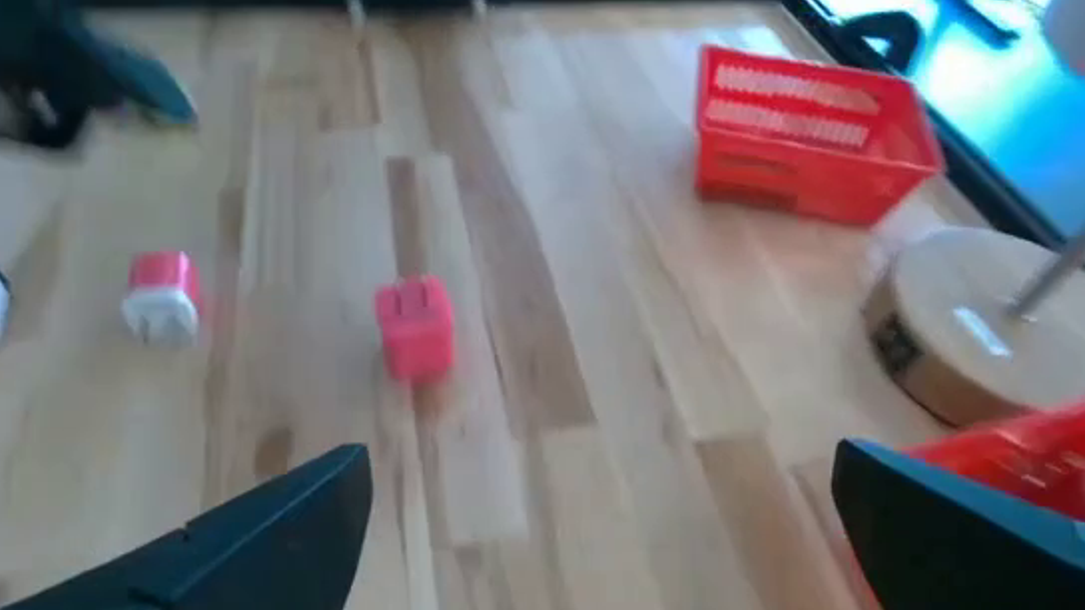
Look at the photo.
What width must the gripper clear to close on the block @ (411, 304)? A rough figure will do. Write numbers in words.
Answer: three centimetres
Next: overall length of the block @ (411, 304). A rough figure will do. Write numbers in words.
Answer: five centimetres
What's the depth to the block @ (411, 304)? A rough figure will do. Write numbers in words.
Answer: thirty-one centimetres
